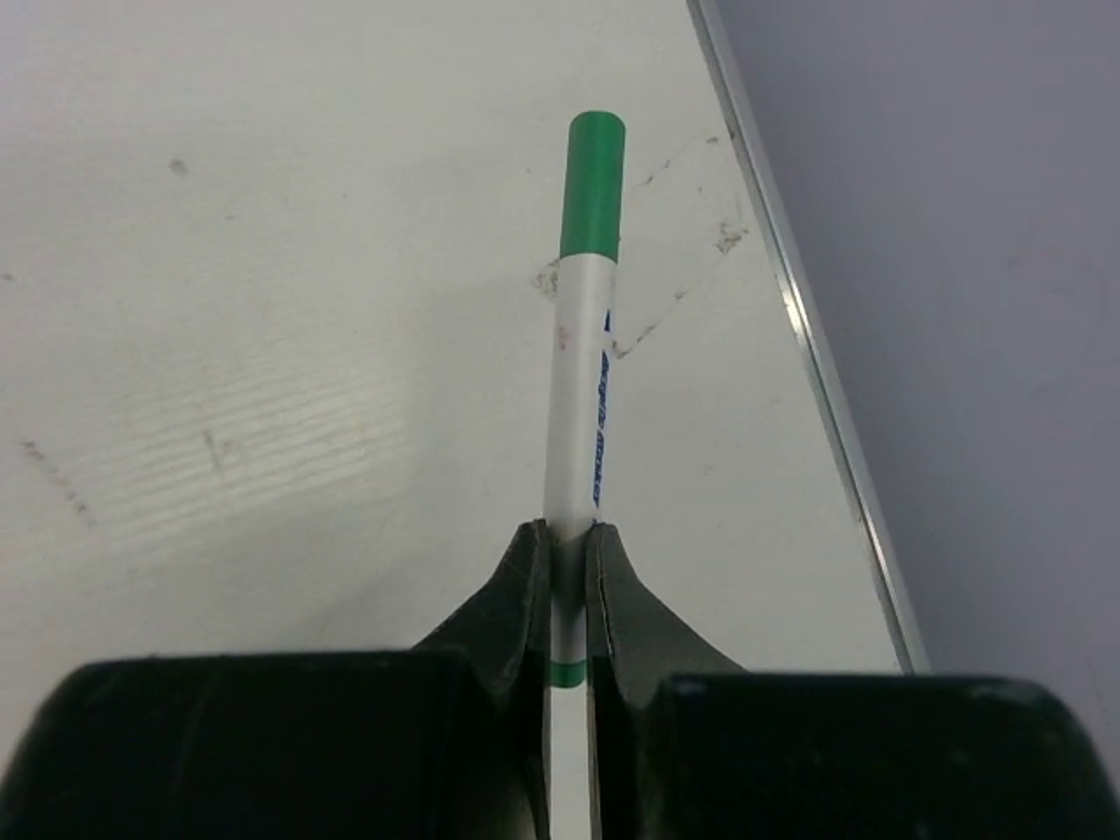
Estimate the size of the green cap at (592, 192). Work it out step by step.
True size ≈ 2.9 cm
Edges: (589, 253), (598, 113)
Size in pixels = √((598 - 589)² + (253 - 113)²) = 140 px
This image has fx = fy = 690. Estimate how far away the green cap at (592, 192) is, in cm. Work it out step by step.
Depth = focal length × true size / size in pixels = 690 × 2.9 / 140 = 14.3 cm
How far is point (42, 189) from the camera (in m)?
0.19
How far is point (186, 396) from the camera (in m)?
0.20
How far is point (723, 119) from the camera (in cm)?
29.3
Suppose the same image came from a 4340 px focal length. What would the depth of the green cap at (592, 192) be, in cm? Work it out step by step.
Depth = focal length × true size / size in pixels = 4340 × 2.9 / 140 = 89.9 cm
